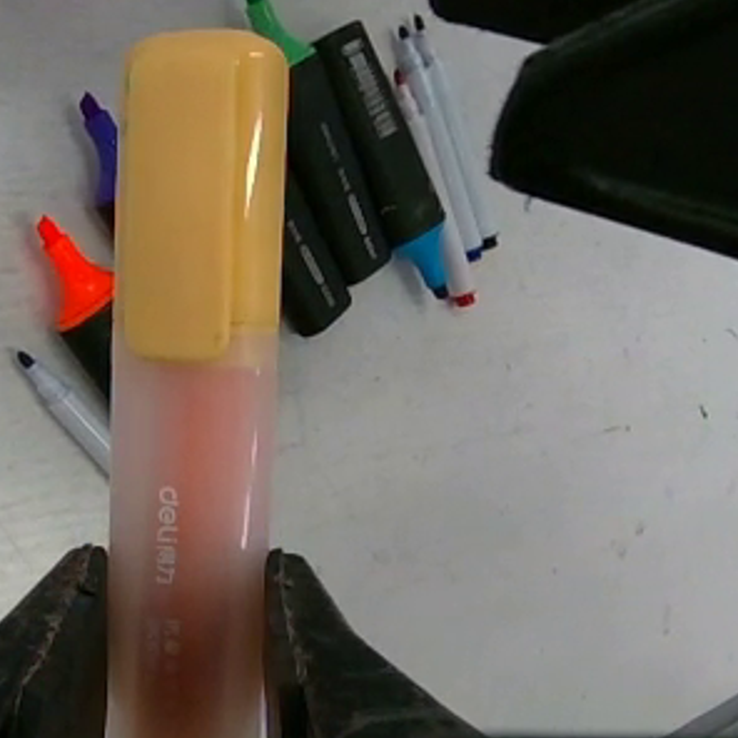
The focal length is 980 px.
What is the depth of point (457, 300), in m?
0.369
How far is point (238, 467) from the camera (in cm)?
13.5
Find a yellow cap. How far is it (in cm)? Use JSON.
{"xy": [203, 93], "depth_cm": 12.8}
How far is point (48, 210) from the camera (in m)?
0.279
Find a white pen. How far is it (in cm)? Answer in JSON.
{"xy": [81, 420], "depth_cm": 28.5}
